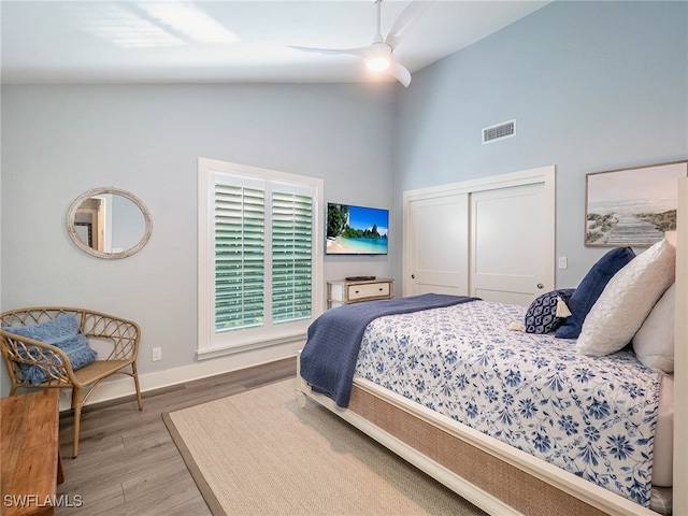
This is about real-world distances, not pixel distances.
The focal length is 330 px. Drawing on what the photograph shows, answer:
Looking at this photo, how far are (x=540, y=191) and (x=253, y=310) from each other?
10.7 ft

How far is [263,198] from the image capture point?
3.62m

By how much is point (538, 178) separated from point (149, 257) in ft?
12.5

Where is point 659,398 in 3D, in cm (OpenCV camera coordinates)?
(104, 46, 108)

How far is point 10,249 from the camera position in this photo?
235cm

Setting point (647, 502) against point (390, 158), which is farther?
point (390, 158)

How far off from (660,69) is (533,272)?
193 centimetres

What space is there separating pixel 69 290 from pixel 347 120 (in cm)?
348

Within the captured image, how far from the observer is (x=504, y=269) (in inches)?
146

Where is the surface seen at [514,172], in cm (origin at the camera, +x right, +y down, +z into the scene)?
(183, -92, 355)

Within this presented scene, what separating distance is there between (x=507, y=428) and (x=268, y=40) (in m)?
2.95

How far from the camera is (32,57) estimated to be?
2.04 metres

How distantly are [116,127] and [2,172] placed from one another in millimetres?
815

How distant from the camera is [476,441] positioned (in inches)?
57.7

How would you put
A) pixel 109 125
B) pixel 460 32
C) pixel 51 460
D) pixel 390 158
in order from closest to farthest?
1. pixel 51 460
2. pixel 109 125
3. pixel 460 32
4. pixel 390 158

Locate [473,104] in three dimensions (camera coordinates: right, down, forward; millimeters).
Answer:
(1534, -1814, 3906)

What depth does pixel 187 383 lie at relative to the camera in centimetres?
308

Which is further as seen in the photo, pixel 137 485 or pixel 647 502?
pixel 137 485

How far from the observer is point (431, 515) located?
1.55 m

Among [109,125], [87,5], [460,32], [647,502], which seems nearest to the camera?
[647,502]

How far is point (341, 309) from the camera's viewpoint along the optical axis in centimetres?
245

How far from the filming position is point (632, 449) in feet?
3.56

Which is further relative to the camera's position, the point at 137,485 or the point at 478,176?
the point at 478,176
